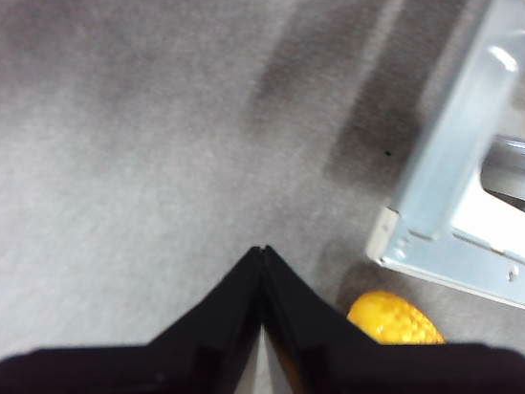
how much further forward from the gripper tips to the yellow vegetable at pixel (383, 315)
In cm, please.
5.9
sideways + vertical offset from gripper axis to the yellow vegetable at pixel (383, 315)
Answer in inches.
right: 2.2, down: 2.4
